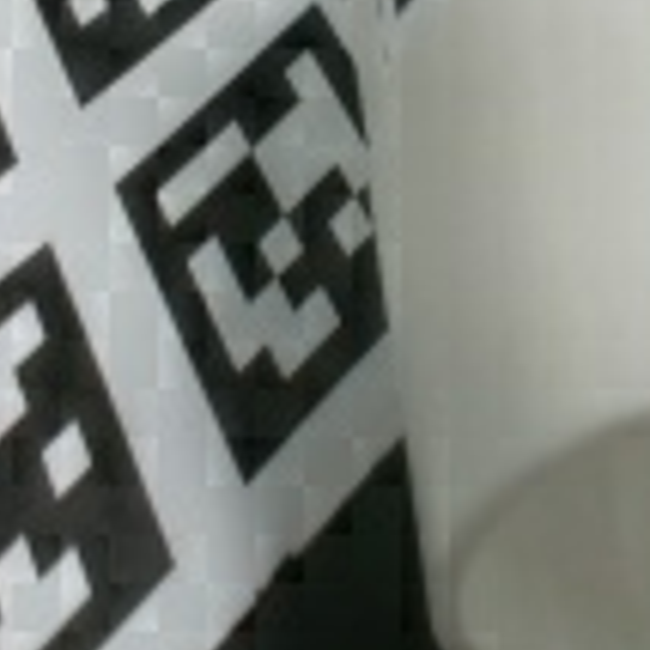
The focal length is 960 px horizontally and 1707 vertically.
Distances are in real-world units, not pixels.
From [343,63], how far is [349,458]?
5.4 cm

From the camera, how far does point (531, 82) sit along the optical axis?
4.43 inches

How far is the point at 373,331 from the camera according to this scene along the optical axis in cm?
17.3

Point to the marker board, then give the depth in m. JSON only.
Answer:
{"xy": [39, 185], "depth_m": 0.188}

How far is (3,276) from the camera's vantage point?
0.181 metres

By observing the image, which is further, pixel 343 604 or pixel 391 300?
pixel 343 604

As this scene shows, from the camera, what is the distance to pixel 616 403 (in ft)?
0.333

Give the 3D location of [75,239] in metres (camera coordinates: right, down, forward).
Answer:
(-0.047, -0.009, 0.183)

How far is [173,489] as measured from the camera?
0.164 meters

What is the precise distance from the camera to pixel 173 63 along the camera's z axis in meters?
0.199

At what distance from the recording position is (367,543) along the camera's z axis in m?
0.159

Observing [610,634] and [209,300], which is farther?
[209,300]

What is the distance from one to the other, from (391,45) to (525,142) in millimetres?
25

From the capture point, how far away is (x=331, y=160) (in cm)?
18.8

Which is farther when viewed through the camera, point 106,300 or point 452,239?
point 106,300

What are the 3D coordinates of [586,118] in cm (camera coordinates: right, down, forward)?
(3.0, -1.3, 10.9)

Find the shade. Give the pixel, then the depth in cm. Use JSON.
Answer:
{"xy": [646, 124], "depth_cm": 10.7}

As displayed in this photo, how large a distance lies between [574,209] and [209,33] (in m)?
0.111
